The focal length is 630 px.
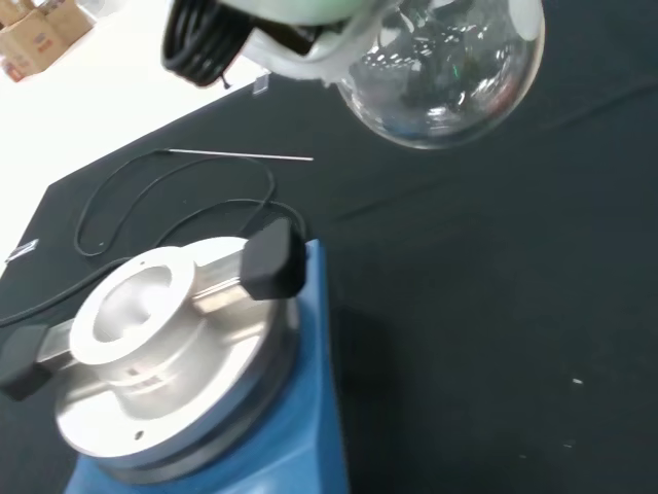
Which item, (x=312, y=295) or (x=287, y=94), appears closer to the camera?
(x=312, y=295)

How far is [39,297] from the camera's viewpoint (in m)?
0.652

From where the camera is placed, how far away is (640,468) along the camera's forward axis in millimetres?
277

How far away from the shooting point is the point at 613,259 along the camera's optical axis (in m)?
0.360

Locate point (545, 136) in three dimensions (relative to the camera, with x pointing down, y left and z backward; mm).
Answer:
(-82, -156, -462)

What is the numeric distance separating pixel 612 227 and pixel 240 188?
358 millimetres

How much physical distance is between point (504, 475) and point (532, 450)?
0.060 feet

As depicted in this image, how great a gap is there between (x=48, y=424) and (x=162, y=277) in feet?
0.762

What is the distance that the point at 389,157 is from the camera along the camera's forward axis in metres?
0.538

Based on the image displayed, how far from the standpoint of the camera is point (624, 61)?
48.2 cm

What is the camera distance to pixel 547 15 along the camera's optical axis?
0.580 m

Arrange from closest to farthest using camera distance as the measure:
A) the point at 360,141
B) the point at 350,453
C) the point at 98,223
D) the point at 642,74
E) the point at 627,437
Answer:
the point at 627,437, the point at 350,453, the point at 642,74, the point at 360,141, the point at 98,223

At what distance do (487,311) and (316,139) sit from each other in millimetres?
304

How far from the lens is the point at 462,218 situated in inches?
17.40

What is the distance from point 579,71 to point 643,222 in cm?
18.0

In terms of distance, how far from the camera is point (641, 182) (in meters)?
0.390

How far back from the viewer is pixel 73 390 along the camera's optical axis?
1.136 feet

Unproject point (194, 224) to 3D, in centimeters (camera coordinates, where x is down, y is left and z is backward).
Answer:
(-2.2, 13.3, -61.1)

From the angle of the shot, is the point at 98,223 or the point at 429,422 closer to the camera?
the point at 429,422

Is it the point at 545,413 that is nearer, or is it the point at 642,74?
the point at 545,413

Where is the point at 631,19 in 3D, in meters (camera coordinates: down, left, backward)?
(-0.186, -0.244, -0.515)

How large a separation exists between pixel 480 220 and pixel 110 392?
25.8 centimetres

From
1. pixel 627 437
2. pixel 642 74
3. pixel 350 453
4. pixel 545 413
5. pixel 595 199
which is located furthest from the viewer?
pixel 642 74
